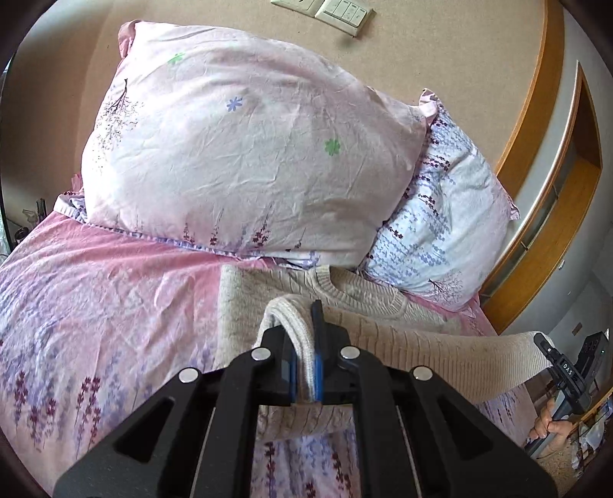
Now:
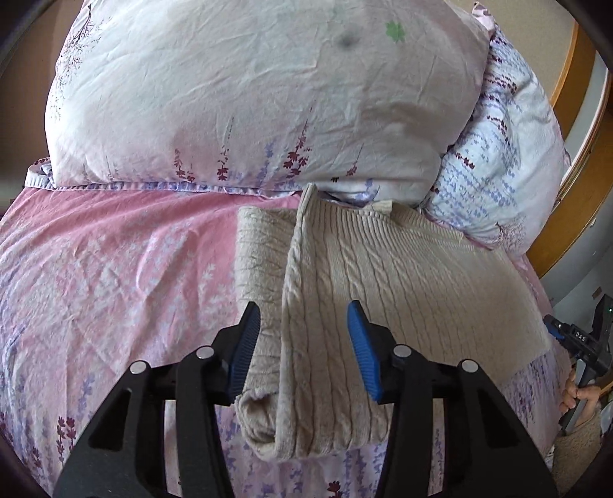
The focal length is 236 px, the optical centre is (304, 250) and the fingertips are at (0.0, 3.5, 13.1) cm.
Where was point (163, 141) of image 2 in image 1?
[179, 216]
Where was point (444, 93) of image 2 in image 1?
[370, 185]
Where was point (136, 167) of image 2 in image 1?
[157, 227]
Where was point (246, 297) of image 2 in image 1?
[222, 317]
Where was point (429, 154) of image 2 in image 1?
[361, 231]
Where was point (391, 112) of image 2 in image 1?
[325, 206]
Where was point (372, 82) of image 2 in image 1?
[311, 187]
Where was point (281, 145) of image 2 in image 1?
[251, 228]
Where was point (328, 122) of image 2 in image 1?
[281, 215]
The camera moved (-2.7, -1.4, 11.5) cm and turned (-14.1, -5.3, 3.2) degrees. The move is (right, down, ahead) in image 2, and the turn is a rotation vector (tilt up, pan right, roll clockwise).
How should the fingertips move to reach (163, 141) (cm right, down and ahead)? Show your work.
Same point in image 1: (179, 216)
Lens distortion: too large to triangulate
Depth by eye ≈ 14.8 cm
Right of the camera ≈ -11.2 cm
Down from the camera ≈ -8.6 cm
From the fingertips = (right, down, depth) - fingertips = (-11.2, -8.6, 14.8) - (0.0, 3.5, 13.1) = (-11.2, -12.1, 1.7) cm
Is that point where the fingertips would close? no
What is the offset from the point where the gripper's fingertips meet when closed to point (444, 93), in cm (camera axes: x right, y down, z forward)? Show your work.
Same point in image 1: (370, 185)
Lens distortion: too large to triangulate
Depth by eye ≈ 17.4 cm
Right of the camera ≈ 14.6 cm
Down from the camera ≈ -16.5 cm
From the fingertips = (right, down, depth) - fingertips = (14.6, -16.5, 17.4) - (0.0, 3.5, 13.1) = (14.6, -20.0, 4.3) cm
Is that point where the fingertips would close? no
